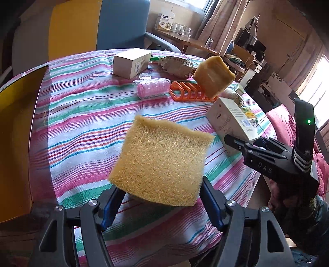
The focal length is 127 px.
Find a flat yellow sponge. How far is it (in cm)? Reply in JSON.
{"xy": [162, 162], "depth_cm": 9.1}
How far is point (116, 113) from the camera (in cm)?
18.7
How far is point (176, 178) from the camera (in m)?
0.089
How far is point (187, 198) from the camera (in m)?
0.085
